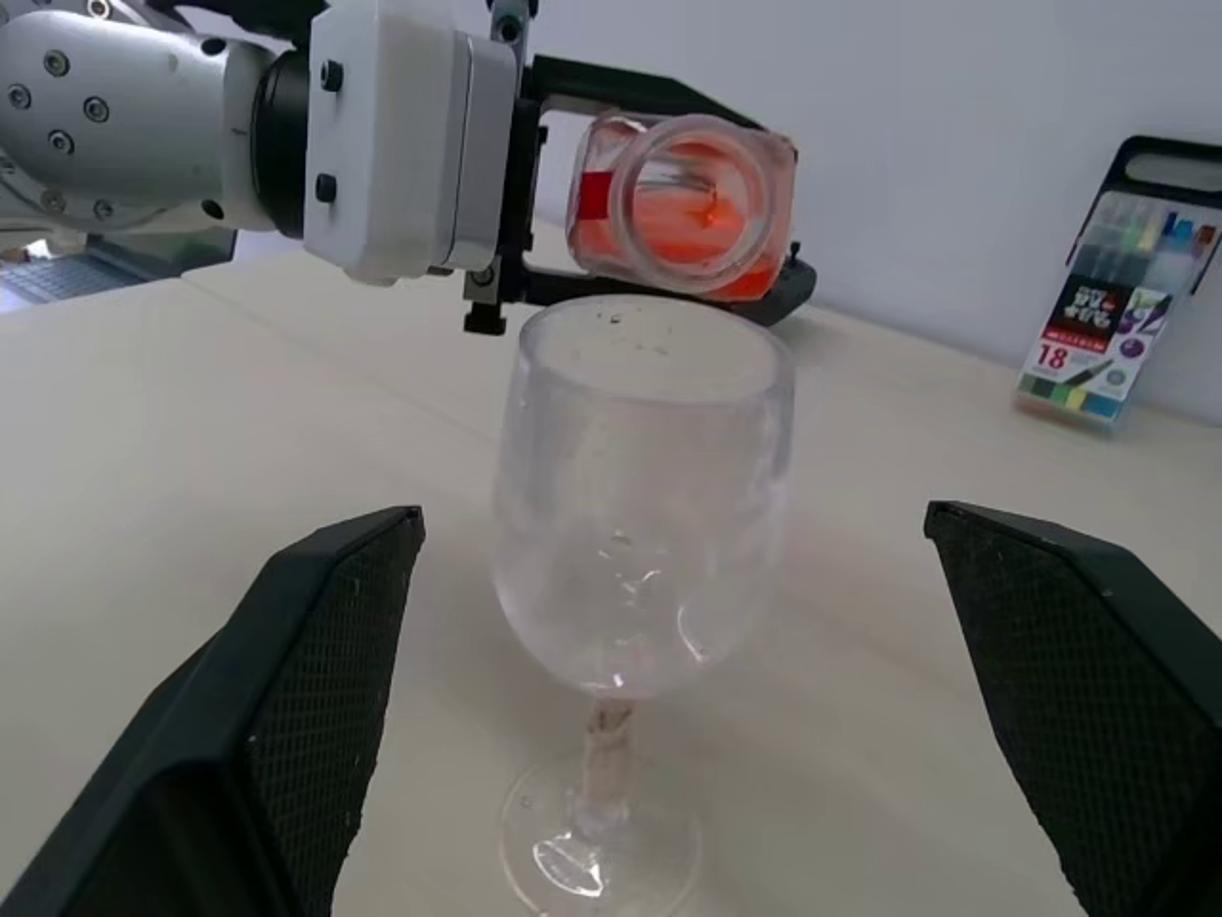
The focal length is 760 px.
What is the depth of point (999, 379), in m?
0.598
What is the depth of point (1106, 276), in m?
0.521
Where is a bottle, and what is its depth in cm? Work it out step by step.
Pixel: (697, 195)
Edges: (573, 180), (790, 223)
Apparent size = √((790 − 573)² + (223 − 180)²) = 221 px
Real size ≈ 5.5 cm
Depth = focal length × real size ÷ apparent size = 760 × 5.5 ÷ 221 = 18.9 cm
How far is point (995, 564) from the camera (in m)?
0.088
